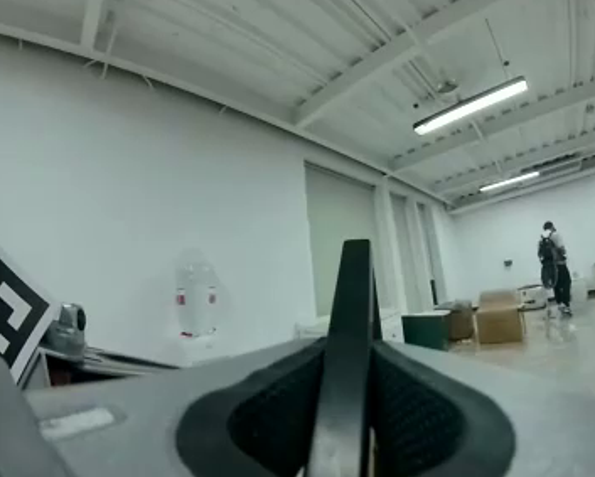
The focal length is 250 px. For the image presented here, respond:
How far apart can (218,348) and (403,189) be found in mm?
3939

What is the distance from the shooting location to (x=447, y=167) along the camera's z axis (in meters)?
3.887

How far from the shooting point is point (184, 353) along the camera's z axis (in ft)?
4.849

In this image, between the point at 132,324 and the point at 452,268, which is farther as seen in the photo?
the point at 452,268

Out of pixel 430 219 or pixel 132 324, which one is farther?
pixel 430 219

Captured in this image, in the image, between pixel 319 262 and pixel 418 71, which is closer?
pixel 418 71

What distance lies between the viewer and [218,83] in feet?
6.566

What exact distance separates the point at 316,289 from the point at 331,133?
5.916 feet

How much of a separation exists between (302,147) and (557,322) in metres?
4.536

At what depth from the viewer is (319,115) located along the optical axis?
7.589ft

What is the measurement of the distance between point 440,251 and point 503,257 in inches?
55.48

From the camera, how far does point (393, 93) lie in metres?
2.234

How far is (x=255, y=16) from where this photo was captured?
56.84 inches

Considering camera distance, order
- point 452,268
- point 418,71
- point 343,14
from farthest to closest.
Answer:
1. point 452,268
2. point 418,71
3. point 343,14

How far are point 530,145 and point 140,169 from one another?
207.12 inches

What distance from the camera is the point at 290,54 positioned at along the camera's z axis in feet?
5.925

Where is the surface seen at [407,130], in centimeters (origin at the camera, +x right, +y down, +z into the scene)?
(139.3, -140.0, 290.3)

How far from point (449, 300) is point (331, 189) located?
324.8 centimetres

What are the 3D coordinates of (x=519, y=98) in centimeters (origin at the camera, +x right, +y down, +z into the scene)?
(257.5, -163.2, 201.3)

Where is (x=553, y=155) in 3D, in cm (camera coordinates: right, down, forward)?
(431.4, -133.4, 285.3)

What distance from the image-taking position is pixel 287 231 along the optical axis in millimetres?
2470

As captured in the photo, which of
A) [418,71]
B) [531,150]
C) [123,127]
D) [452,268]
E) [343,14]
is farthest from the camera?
[452,268]

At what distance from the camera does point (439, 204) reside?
4.788 metres
